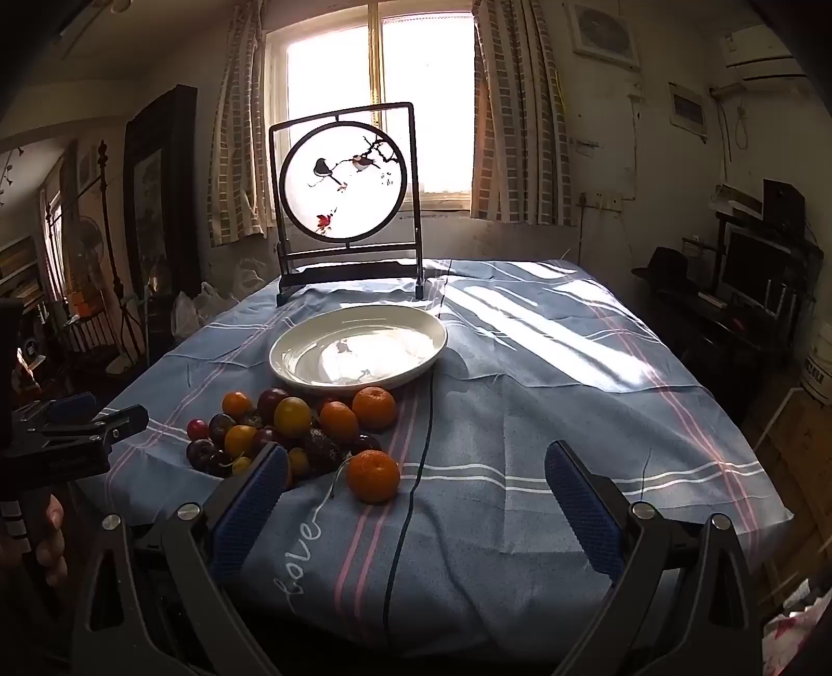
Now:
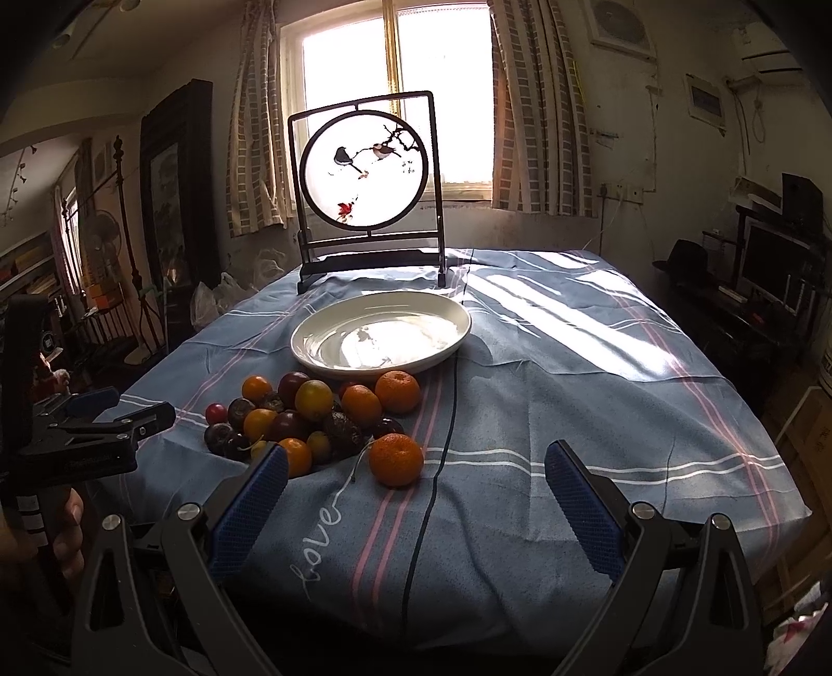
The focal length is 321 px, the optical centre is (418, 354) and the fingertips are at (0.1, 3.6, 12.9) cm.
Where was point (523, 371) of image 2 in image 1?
[499, 384]
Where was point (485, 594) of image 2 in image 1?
[463, 606]
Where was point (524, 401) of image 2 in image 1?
[499, 415]
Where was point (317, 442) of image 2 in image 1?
[297, 458]
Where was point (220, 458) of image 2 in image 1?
[202, 474]
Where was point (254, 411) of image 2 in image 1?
[235, 427]
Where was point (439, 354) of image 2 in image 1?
[415, 369]
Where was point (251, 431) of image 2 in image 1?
[232, 448]
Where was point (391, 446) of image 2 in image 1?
[368, 462]
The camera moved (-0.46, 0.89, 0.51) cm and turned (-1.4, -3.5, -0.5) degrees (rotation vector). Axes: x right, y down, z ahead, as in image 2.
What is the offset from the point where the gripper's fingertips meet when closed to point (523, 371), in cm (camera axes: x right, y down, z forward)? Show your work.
In image 1: (499, 384)
Lens distortion: small
With the camera's turn undone = (499, 384) rotated by (1.4, 3.5, 0.5) degrees = (520, 377)
Shift in y = 377 - 371 = 6 px, too small to triangulate
Depth ≈ 36.6 cm
Right of the camera ≈ 12.5 cm
Down from the camera ≈ 2.0 cm
Offset = (right, down, depth) - fingertips = (12.5, 2.0, 36.6) - (0.1, 3.6, 12.9) = (12.4, -1.6, 23.7) cm
Would closing now pinch that exact spot? no
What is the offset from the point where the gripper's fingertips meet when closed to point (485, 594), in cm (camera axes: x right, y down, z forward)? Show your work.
In image 1: (463, 606)
Lens distortion: too large to triangulate
Depth ≈ 15.3 cm
Right of the camera ≈ 4.1 cm
Down from the camera ≈ 14.8 cm
Offset = (right, down, depth) - fingertips = (4.1, 14.8, 15.3) - (0.1, 3.6, 12.9) = (4.0, 11.2, 2.4) cm
Would closing now pinch that exact spot? no
